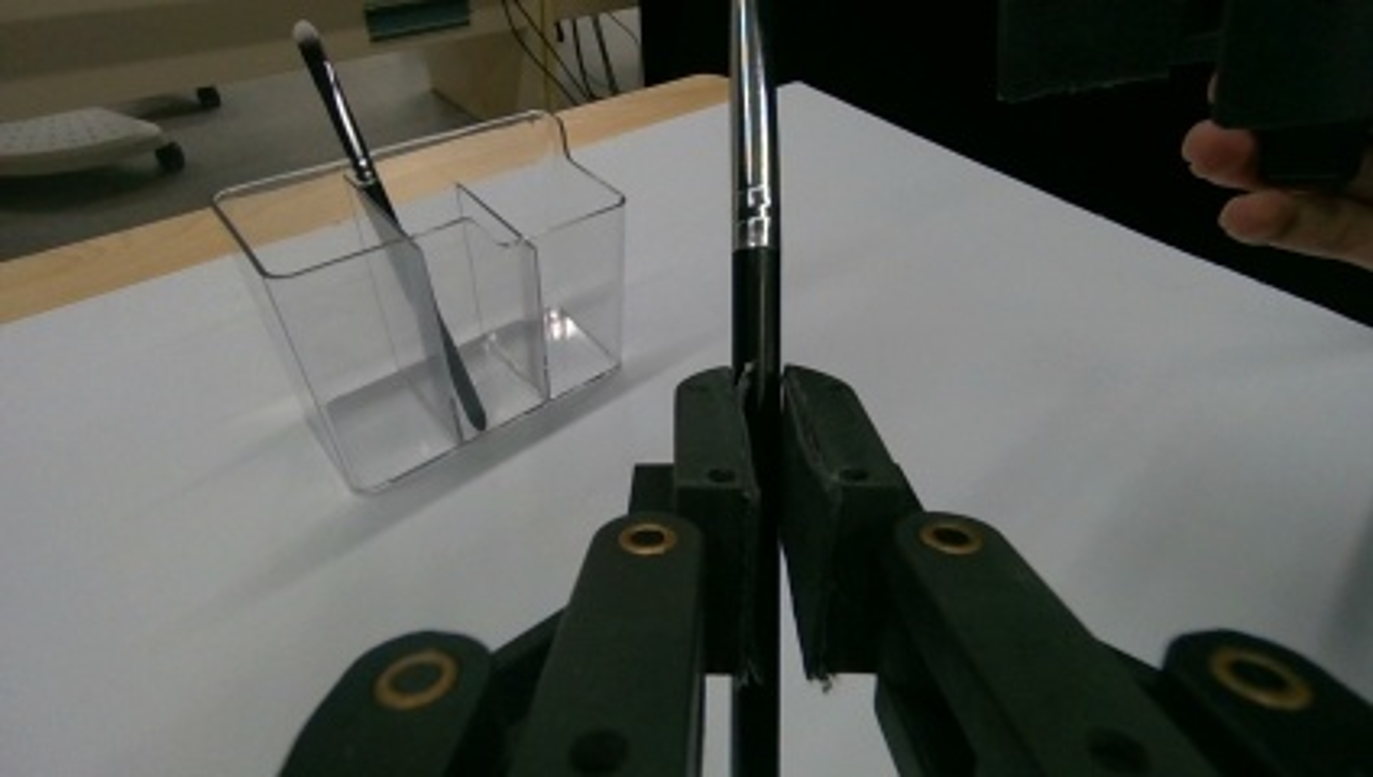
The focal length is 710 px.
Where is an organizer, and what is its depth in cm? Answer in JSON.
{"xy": [445, 315], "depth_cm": 24.1}
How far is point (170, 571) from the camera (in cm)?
23.8
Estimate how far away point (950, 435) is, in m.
0.312
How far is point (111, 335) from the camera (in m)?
0.319
